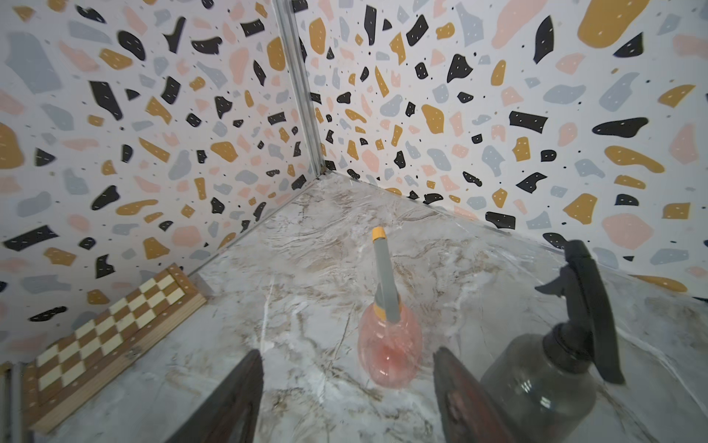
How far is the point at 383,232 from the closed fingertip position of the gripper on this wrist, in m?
0.18

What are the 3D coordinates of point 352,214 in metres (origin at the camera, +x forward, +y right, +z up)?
(0.606, 0.009, 0.013)

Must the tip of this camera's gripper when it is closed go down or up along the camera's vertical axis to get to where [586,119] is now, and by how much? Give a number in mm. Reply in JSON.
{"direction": "up", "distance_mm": 186}

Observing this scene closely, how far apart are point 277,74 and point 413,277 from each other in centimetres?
55.7

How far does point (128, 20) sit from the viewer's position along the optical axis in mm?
411

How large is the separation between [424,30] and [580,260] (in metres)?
0.41

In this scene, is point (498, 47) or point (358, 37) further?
point (358, 37)

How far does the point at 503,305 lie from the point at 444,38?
41.9 centimetres

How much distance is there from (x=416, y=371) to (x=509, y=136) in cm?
38.9

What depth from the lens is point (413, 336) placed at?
299mm

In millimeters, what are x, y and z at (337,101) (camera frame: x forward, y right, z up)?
(632, -29, 281)

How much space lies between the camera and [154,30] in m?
0.44

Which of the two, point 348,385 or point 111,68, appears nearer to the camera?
point 348,385

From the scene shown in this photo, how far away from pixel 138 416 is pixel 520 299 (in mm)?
585

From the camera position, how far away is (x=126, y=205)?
1.576 ft

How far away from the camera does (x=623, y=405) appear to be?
288mm

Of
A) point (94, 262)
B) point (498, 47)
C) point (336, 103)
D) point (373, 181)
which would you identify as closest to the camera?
point (498, 47)

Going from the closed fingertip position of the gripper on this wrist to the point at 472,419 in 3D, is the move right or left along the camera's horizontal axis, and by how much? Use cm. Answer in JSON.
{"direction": "right", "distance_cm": 3.3}

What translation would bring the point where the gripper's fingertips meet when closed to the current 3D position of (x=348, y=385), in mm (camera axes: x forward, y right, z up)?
(242, -1, -160)

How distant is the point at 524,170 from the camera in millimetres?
445

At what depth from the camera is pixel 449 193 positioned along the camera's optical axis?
56.7cm

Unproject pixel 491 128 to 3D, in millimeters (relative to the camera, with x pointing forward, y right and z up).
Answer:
(442, 255, 153)

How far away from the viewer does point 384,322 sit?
0.900 feet

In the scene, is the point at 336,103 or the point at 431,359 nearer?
the point at 431,359

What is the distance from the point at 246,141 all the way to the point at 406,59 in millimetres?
409

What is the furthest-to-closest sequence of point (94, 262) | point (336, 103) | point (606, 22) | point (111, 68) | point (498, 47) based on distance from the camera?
point (336, 103) > point (94, 262) > point (111, 68) > point (498, 47) > point (606, 22)

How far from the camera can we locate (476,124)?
456 mm
